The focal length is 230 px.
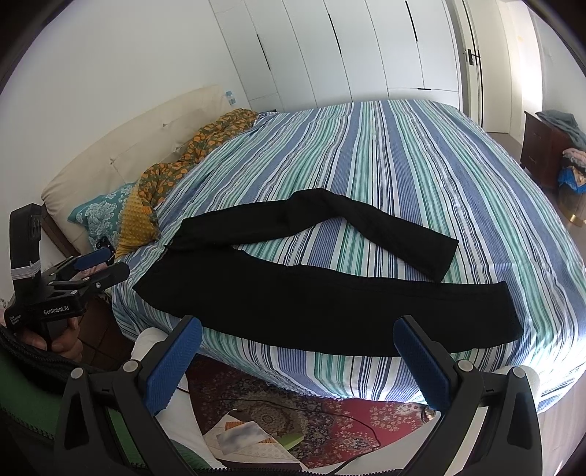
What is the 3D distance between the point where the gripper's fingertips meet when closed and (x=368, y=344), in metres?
0.248

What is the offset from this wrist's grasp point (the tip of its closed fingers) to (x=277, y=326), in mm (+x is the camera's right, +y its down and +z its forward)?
(-37, 96, 262)

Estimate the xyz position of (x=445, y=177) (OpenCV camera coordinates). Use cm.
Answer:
(45.6, -23.2, 55.7)

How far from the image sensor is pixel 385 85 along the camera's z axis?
5.534 ft

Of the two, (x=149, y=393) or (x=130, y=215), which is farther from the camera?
(x=130, y=215)

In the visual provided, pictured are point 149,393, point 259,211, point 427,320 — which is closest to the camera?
point 149,393

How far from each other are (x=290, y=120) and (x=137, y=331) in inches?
62.10

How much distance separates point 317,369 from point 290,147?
999 millimetres

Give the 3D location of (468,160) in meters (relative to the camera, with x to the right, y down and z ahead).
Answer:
(0.613, -0.330, 0.586)

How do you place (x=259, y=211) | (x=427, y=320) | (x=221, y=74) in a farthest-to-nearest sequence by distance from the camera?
(x=221, y=74) > (x=259, y=211) > (x=427, y=320)

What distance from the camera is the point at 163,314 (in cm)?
50.5

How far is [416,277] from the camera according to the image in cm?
39.2

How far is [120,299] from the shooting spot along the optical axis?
2.035ft

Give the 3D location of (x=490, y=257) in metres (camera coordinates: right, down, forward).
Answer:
(0.416, 0.011, 0.355)

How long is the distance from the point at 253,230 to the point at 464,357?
1.901ft

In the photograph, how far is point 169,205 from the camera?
88.3 cm

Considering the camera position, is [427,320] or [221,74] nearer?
[427,320]

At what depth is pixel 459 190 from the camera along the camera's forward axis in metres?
0.509

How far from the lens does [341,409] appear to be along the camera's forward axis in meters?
0.635

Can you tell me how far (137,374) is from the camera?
0.214ft

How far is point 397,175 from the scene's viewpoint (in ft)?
2.044

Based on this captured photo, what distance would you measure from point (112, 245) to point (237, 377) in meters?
0.811

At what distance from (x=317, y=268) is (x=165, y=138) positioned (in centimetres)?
131.9

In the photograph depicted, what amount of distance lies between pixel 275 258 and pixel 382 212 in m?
0.289

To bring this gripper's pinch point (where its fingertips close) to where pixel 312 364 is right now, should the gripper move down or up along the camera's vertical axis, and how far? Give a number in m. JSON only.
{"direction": "down", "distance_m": 0.154}

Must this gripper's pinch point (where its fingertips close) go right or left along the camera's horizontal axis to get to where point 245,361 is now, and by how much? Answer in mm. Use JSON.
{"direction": "left", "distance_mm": 111}
